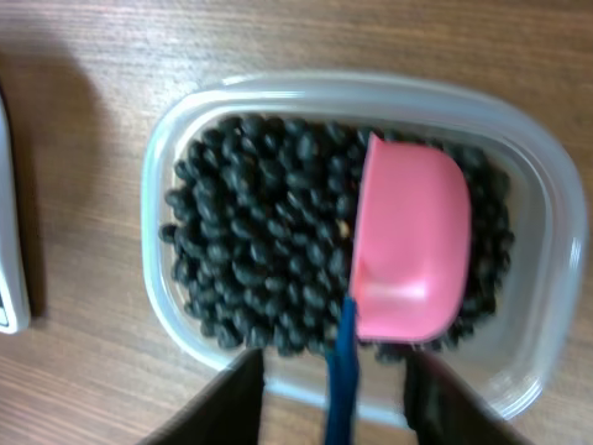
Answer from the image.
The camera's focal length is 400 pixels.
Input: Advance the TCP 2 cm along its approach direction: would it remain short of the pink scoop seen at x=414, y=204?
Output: Yep
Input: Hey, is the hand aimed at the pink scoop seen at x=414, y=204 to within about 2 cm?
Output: Nope
